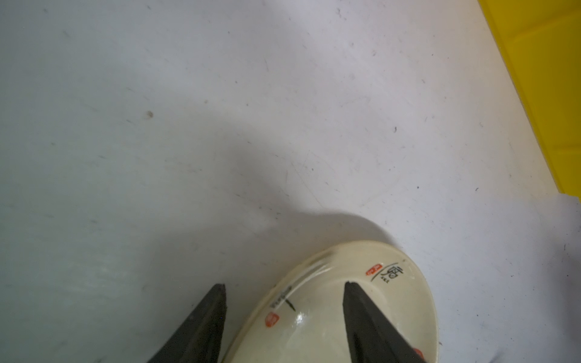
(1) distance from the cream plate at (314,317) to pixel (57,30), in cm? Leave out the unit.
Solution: 15.5
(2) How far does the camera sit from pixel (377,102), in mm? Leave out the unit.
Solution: 130
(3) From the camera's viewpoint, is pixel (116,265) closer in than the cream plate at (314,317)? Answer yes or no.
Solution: Yes
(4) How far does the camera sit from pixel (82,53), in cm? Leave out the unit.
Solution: 7.3
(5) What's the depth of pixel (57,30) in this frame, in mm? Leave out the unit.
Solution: 70
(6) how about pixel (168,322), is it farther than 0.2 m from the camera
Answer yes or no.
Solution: No
